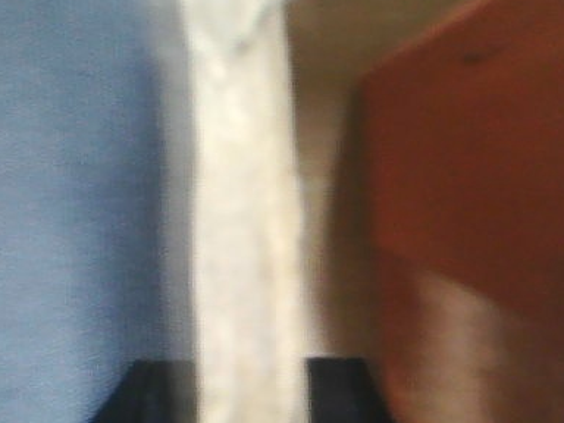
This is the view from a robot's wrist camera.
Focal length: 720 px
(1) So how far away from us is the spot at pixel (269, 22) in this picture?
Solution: 102mm
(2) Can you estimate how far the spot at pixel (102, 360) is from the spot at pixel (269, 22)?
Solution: 176mm
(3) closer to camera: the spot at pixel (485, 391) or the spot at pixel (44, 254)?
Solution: the spot at pixel (485, 391)
